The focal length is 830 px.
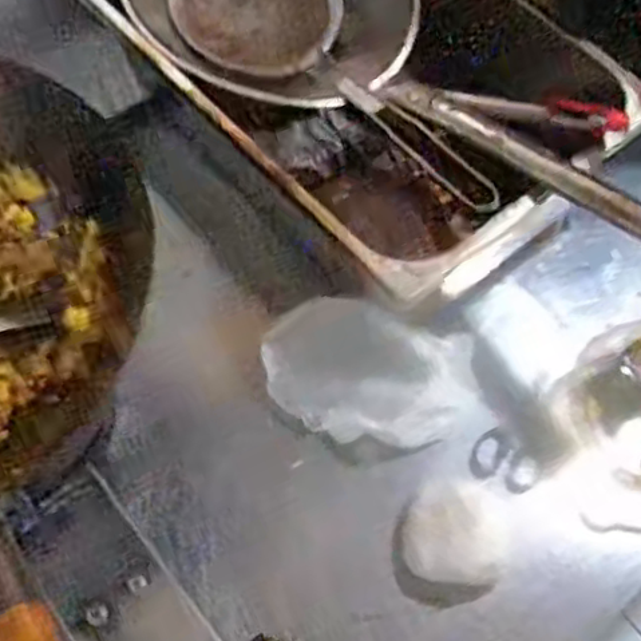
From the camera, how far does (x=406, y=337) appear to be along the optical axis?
73.6 centimetres

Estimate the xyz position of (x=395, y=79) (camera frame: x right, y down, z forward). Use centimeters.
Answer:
(7.1, -22.6, 79.5)

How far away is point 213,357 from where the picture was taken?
2.712 feet

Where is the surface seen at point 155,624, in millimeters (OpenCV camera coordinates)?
(-124, 229, 620)

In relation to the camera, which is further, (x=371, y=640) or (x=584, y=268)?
(x=584, y=268)

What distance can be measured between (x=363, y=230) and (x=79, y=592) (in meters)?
0.424

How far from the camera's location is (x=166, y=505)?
2.354ft

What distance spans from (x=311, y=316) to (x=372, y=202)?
14.7 centimetres

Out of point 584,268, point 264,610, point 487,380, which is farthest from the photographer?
point 584,268

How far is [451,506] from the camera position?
0.675m

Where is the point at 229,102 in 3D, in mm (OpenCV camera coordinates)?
(-88, -212, 833)

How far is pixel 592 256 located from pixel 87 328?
517 mm

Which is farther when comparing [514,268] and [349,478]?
[514,268]

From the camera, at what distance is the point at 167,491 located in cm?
72.1

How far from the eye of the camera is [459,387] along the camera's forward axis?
737 millimetres

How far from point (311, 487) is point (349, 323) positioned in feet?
0.499

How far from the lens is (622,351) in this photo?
29.63 inches

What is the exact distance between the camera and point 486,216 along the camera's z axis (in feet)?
2.348

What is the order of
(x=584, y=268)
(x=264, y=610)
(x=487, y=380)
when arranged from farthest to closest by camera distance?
1. (x=584, y=268)
2. (x=487, y=380)
3. (x=264, y=610)

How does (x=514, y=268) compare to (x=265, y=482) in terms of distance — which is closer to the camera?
(x=265, y=482)

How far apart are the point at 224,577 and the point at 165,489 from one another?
3.61 inches

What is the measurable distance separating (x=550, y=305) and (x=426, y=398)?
0.188m

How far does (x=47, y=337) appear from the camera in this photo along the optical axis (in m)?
0.641
